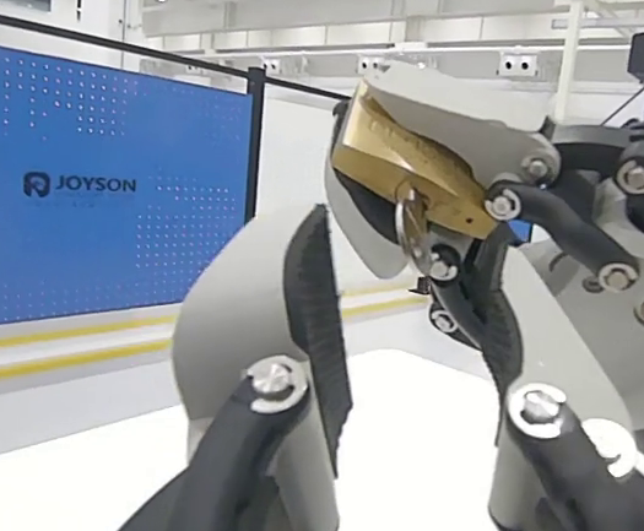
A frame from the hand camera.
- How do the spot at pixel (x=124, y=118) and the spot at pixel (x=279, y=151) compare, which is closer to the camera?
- Closer: the spot at pixel (x=124, y=118)
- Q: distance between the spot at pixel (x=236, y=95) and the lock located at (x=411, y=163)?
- That's roughly 2.63 m.
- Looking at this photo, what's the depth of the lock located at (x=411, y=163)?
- Approximately 0.14 m.
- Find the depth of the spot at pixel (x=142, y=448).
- Somewhere near 0.49 m.
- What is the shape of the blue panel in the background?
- Flat and rectangular
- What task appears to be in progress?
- Robotic grippers appear to be handling a padlock with a key in it.
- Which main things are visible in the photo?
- Robot grippers, a brass padlock with a key, a white table and a blue panel
